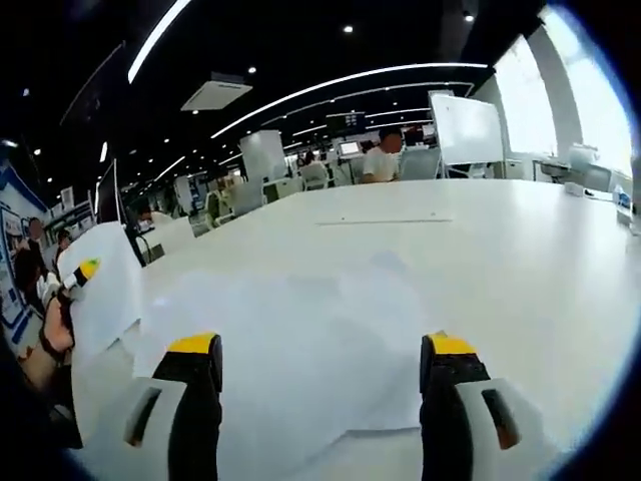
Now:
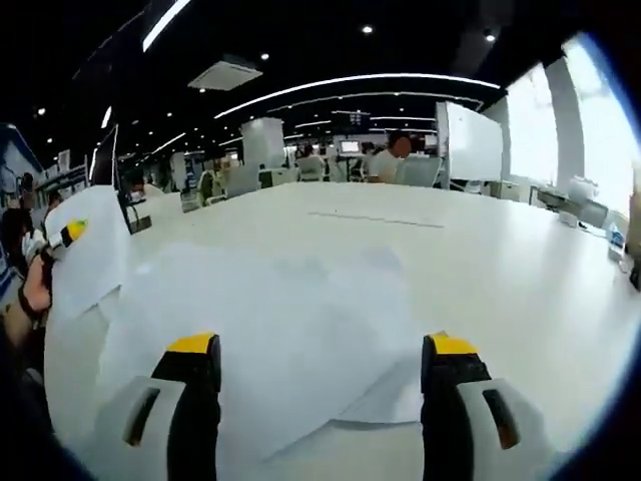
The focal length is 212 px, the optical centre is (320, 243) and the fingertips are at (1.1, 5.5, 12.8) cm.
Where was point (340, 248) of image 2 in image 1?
[348, 257]
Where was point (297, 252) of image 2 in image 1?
[306, 267]
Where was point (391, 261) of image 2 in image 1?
[399, 264]
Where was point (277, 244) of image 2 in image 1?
[287, 261]
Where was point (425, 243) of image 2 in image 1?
[433, 239]
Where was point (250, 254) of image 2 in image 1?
[261, 274]
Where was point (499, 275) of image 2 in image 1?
[509, 262]
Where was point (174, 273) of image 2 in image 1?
[189, 302]
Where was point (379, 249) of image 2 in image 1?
[384, 252]
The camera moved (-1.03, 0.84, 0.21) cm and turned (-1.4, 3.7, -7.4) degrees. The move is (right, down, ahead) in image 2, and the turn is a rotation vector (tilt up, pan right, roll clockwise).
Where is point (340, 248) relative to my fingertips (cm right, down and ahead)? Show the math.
Match in image 1: (348, 257)
Lens distortion: small
Without the rotation = (348, 257) rotated by (1.4, -3.7, 7.4) degrees = (332, 254)
Parallax in x = 332 - 340 = -8 px, too small to triangulate
Depth ≈ 29.3 cm
Right of the camera = (x - centre x) · depth / focal length = (340 - 320) · 29.3 / 212 = 2.8 cm
Down from the camera = (y - centre y) · depth / focal length = (248 - 243) · 29.3 / 212 = 0.7 cm
From the fingertips = (right, down, depth) - fingertips = (2.8, 0.7, 29.3) - (1.1, 5.5, 12.8) = (1.7, -4.8, 16.5) cm
Between the fingers? no
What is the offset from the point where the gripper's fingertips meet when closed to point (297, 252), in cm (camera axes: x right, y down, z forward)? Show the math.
Match in image 1: (306, 267)
Lens distortion: small
Without the rotation = (306, 267) rotated by (1.4, -3.7, 7.4) degrees = (290, 259)
Parallax in x = 290 - 297 = -7 px, too small to triangulate
Depth ≈ 28.9 cm
Right of the camera = (x - centre x) · depth / focal length = (297 - 320) · 28.9 / 212 = -3.1 cm
Down from the camera = (y - centre y) · depth / focal length = (252 - 243) · 28.9 / 212 = 1.2 cm
From the fingertips = (right, down, depth) - fingertips = (-3.1, 1.2, 28.9) - (1.1, 5.5, 12.8) = (-4.2, -4.3, 16.1) cm
Between the fingers? no
